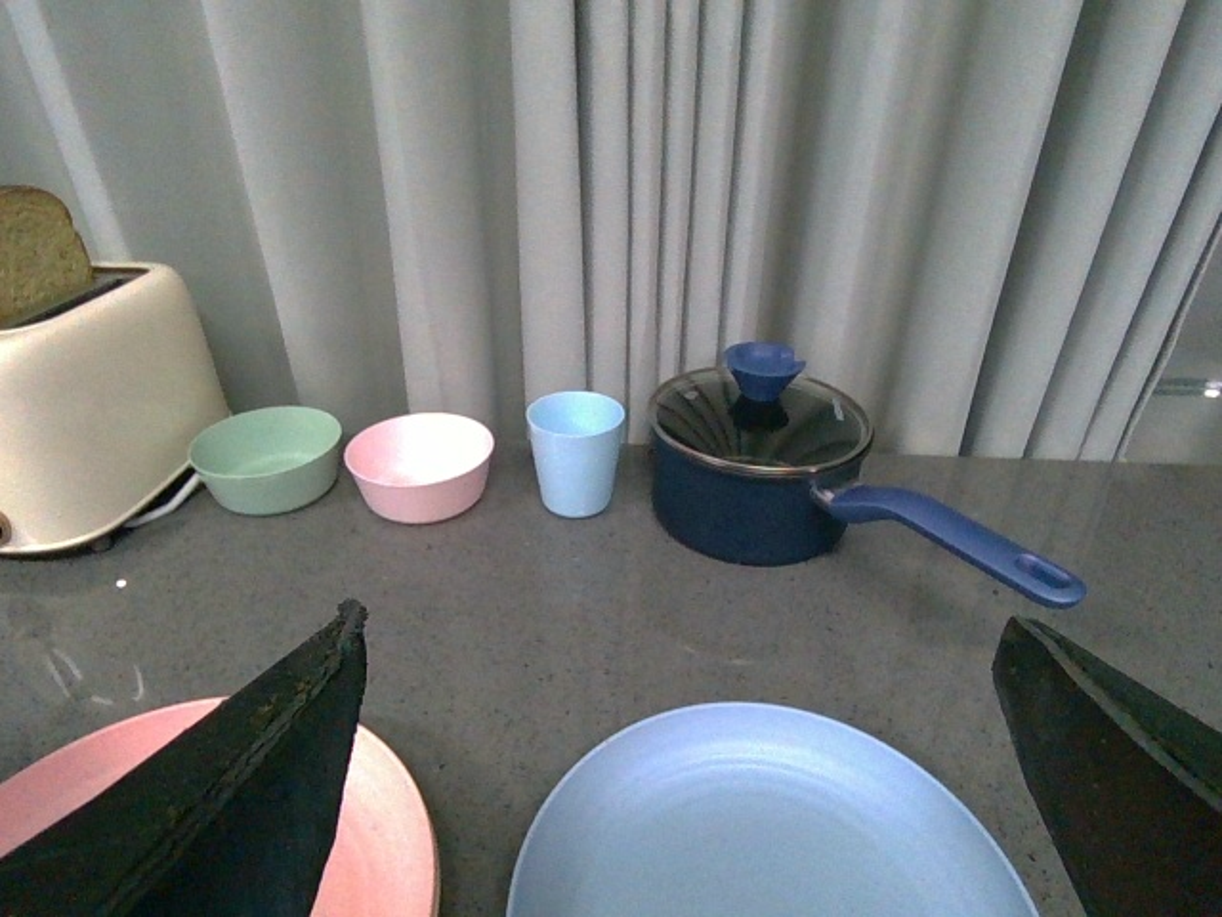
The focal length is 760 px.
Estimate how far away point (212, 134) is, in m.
0.599
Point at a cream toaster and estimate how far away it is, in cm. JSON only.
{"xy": [107, 377], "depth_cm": 54.7}
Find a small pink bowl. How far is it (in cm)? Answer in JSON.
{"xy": [417, 467], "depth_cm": 65.1}
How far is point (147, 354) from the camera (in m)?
0.584
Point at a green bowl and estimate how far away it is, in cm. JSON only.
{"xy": [281, 444], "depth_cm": 66.6}
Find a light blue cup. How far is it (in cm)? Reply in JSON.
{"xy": [575, 491], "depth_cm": 58.3}
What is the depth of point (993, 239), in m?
0.574
